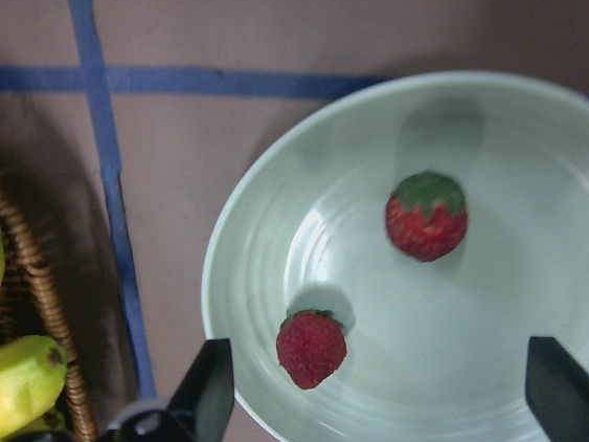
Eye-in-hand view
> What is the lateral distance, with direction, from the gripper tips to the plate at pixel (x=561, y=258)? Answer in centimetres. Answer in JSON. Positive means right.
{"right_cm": 7.8}
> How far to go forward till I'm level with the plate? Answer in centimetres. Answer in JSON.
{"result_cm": 4.9}
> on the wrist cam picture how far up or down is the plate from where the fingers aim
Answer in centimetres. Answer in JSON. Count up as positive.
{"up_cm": 1.6}
